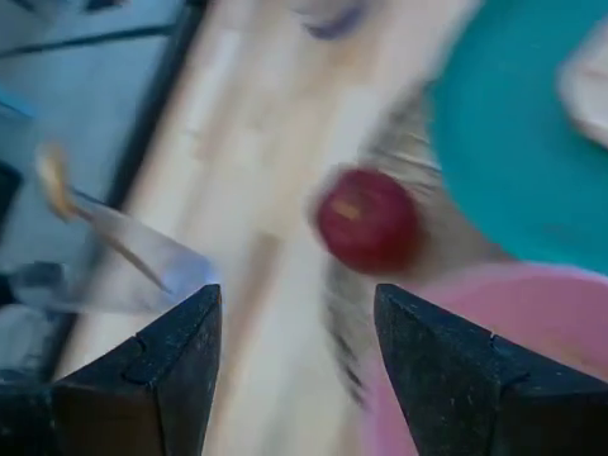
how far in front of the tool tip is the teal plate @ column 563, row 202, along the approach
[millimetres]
148 millimetres

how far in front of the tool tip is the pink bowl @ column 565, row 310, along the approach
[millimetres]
74 millimetres

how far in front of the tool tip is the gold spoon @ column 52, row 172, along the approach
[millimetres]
142 millimetres

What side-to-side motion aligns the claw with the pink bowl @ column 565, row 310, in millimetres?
135 millimetres to the right

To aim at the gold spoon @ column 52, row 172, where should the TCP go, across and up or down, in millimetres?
134 millimetres to the left, 6 millimetres up

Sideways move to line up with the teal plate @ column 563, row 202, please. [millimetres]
177 millimetres to the right

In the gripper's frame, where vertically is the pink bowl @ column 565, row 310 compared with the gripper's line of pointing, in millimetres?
46 millimetres down

